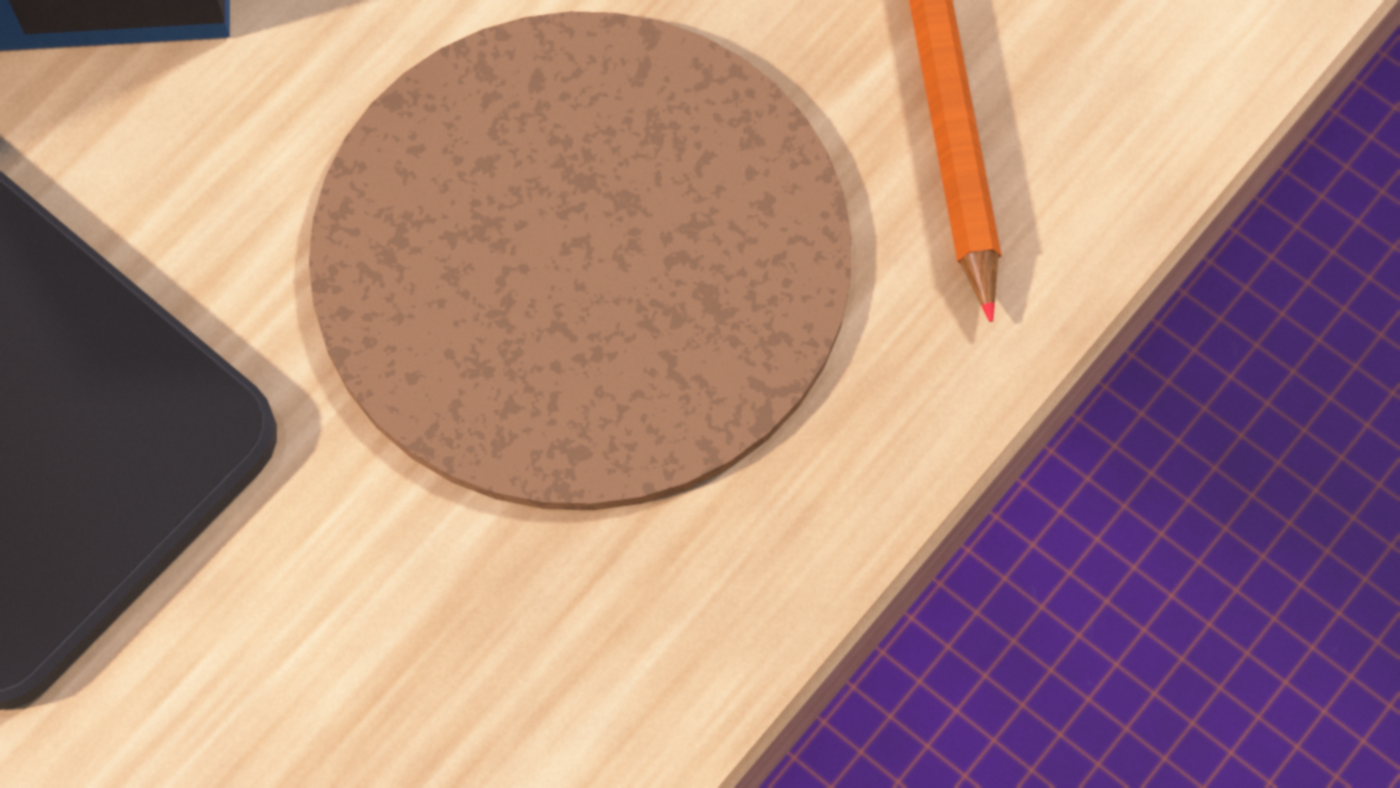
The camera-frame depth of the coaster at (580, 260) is 49.9 cm.
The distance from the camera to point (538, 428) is 48.6 cm.
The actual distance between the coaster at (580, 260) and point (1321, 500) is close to 95.6 cm.
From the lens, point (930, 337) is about 49.8 cm away.
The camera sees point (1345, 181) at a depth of 145.5 cm.
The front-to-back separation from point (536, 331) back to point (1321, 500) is 89.0 cm.
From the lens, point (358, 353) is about 49.2 cm away.
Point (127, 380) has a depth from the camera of 48.5 cm.
